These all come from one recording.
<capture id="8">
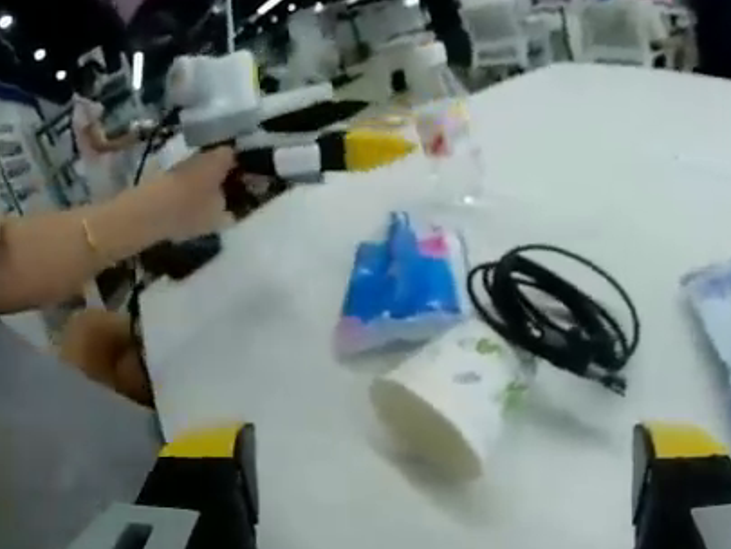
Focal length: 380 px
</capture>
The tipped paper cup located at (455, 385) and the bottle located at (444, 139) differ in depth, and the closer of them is the tipped paper cup.
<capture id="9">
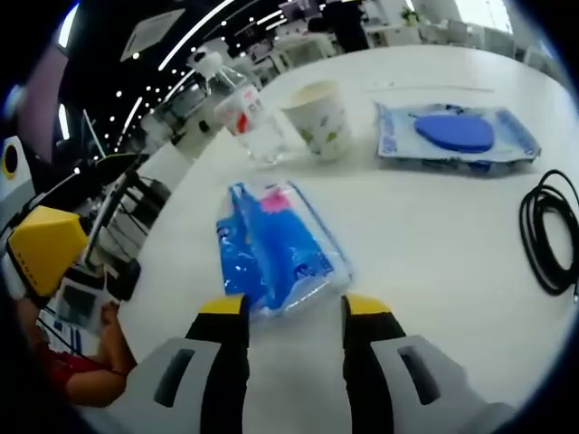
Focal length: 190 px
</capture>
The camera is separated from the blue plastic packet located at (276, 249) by 14.2 cm.
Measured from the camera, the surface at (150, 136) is 351.4 cm away.
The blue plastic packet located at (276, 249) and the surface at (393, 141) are 15.6 cm apart.
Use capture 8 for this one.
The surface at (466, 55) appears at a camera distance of 289.4 cm.
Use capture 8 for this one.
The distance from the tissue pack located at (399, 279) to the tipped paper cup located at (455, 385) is 13.6 cm.
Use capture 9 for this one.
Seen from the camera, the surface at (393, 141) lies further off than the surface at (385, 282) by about 5.6 cm.
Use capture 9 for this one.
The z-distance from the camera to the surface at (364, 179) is 17.3 cm.
